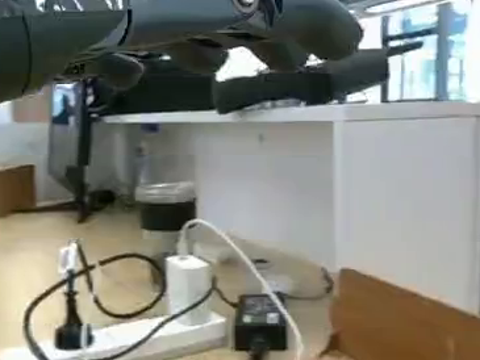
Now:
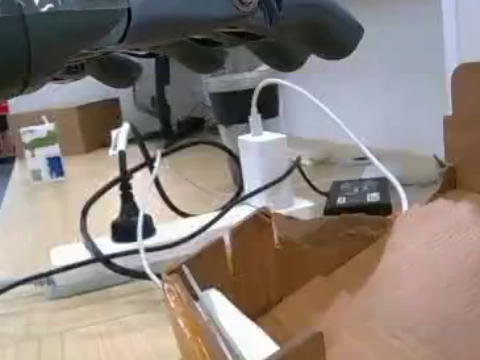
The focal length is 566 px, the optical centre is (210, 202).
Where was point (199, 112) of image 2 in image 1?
[111, 186]
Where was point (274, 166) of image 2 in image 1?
[197, 289]
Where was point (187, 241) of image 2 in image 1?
[124, 354]
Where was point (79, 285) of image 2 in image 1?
out of view
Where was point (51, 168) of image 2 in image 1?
out of view
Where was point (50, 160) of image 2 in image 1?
out of view
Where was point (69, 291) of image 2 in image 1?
out of view
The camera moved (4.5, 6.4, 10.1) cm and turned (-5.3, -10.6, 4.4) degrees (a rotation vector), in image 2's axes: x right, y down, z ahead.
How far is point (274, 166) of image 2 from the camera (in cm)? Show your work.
Same point in image 1: (197, 289)
Lens distortion: small
Corrected for the turn = (197, 289) rotated by (5.3, 10.6, -4.4) degrees = (307, 233)
Disparity in y = 233 - 166 = 67 px
Pixels from centre = 233 - 202 = 31 px
Depth = (focal length * move down - pixels from centre * move ahead) / disparity = (566 * 6.4 - 31 * 10.1) / 67 = (3622.4 - 313.1) / 67 = 3309.3 / 67 = 49.4 cm
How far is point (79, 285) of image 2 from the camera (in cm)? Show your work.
Same point in image 1: out of view, so can't triangulate
Depth ~ 44.7 cm
